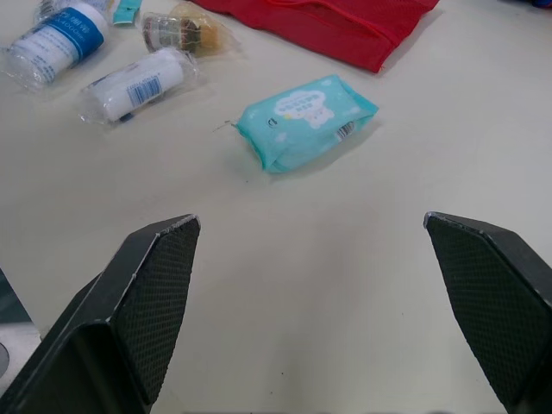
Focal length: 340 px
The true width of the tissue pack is 4.8 cm.
